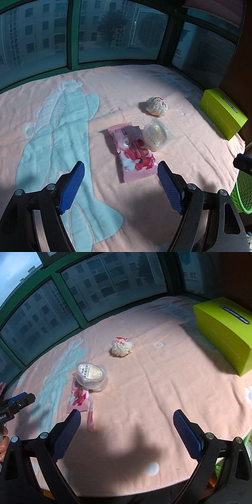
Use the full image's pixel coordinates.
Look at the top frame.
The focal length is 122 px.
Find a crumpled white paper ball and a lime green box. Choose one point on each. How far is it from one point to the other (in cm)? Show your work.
Crumpled white paper ball: pixel (157, 106), depth ≈ 32.8 cm
Lime green box: pixel (223, 112), depth ≈ 32.7 cm
Difference in the image plane ≈ 27.9 cm
Depth difference = 32.8 − 32.7 = 0.1 cm
Distance = √(difference in the image plane² + depth difference²) = √(27.9² + 0.1²) = 27.9 cm
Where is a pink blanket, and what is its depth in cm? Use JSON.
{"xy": [21, 135], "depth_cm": 24.4}
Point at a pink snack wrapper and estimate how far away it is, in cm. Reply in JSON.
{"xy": [133, 153], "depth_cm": 24.7}
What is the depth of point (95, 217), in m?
0.167
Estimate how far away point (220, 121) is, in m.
0.352
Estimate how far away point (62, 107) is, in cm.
32.7
